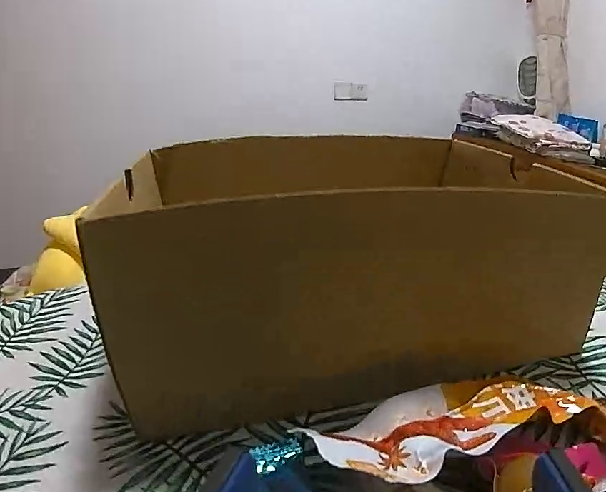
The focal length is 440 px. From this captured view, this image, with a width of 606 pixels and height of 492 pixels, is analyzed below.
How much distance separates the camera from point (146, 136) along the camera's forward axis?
1897mm

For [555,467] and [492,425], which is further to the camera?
[492,425]

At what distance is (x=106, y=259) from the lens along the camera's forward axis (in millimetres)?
174

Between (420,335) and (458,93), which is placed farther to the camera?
(458,93)

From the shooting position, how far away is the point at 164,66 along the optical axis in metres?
1.81

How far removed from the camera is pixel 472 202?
20.1 centimetres

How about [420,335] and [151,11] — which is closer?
[420,335]

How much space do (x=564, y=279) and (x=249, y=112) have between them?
75.64 inches

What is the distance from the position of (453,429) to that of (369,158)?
1.005ft

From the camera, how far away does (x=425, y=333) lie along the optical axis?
22.6 centimetres

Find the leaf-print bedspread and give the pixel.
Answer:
[9, 409]

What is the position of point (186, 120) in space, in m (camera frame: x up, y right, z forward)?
(0.588, -0.546, 1.926)

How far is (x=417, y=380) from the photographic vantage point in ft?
0.79

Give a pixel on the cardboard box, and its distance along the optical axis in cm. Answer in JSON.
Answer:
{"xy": [345, 288], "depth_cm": 20.4}

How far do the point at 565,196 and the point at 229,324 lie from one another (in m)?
0.19

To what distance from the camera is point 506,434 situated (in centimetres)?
16.6

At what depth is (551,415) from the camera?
0.18m

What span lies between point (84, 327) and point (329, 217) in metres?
0.26

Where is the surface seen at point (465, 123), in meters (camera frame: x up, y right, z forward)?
(0.689, 0.832, 2.198)
